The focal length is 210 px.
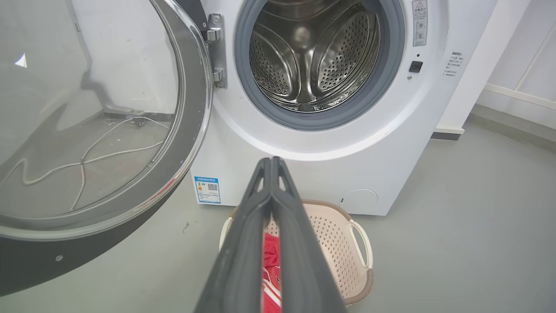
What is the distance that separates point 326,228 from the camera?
574 mm

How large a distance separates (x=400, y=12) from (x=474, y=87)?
1.006 m

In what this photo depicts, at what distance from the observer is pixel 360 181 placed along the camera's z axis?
1.964 feet

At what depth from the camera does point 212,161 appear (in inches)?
22.74

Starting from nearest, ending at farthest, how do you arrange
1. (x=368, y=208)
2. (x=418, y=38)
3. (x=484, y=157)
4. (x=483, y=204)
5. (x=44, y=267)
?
(x=44, y=267), (x=418, y=38), (x=368, y=208), (x=483, y=204), (x=484, y=157)

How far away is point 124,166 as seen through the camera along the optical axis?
0.309 meters

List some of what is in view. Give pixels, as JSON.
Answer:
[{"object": "pale cable", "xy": [86, 160]}, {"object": "door", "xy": [86, 130]}]

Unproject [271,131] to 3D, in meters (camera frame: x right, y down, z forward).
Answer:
(-0.010, -0.049, 0.537)

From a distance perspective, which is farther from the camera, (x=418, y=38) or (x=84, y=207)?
(x=418, y=38)

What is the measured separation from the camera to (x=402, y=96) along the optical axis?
1.556 ft

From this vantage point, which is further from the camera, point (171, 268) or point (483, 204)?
point (483, 204)

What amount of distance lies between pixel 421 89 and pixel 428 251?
485mm

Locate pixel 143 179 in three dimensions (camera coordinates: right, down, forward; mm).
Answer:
(-204, 44, 327)

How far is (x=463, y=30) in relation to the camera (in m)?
0.376

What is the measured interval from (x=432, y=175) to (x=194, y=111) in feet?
3.318

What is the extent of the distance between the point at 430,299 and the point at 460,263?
0.575 feet

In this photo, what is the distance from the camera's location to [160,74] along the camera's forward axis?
0.304 meters

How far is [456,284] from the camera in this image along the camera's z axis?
1.777ft
